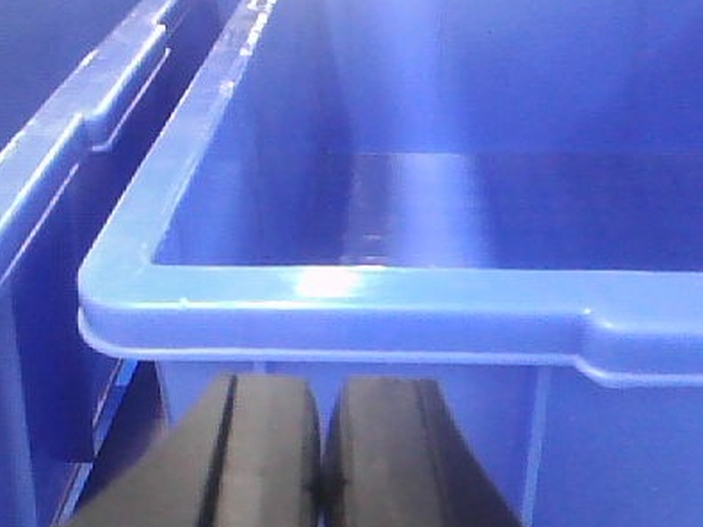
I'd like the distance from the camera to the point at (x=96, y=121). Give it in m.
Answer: About 0.313 meters
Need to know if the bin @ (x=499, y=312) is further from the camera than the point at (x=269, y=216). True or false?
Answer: False
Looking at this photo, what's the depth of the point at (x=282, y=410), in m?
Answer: About 0.113 meters
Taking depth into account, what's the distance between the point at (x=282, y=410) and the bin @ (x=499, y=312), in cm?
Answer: About 9.7 centimeters
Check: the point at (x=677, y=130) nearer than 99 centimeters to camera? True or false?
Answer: True
